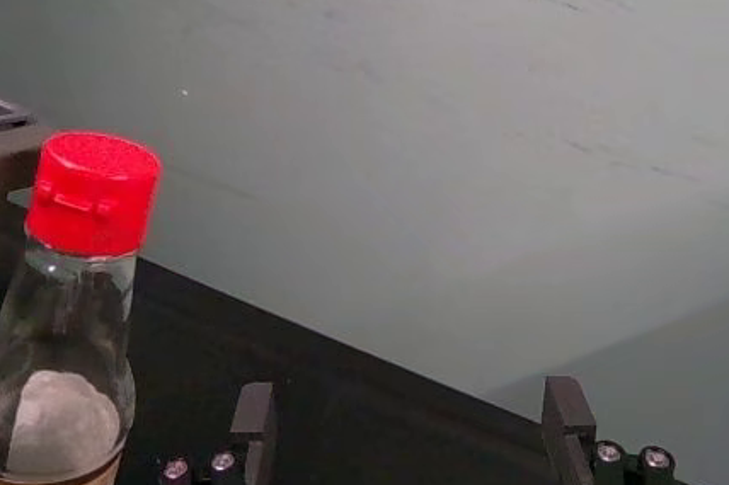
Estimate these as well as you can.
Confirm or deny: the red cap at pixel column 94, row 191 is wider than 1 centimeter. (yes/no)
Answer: yes
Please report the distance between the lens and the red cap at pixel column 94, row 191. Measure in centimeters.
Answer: 15.9 centimeters
